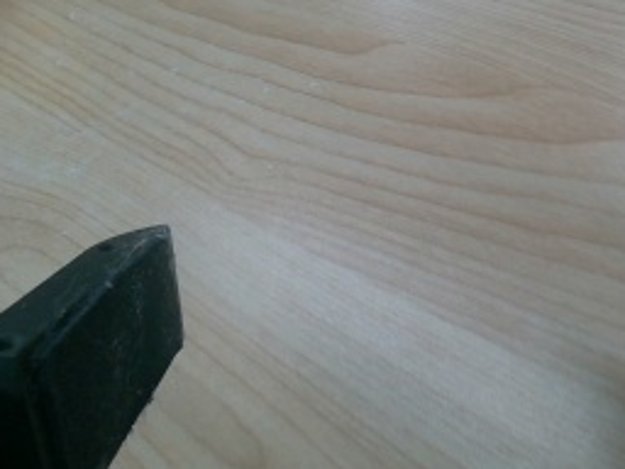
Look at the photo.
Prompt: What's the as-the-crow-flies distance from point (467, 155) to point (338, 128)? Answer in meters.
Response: Approximately 0.042 meters

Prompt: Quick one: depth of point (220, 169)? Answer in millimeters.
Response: Approximately 167 millimeters

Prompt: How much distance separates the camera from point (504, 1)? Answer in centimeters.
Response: Approximately 18.5 centimeters

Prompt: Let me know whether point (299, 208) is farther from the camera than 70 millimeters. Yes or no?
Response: Yes

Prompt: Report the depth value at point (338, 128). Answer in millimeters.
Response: Approximately 167 millimeters

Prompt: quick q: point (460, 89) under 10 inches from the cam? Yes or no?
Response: Yes

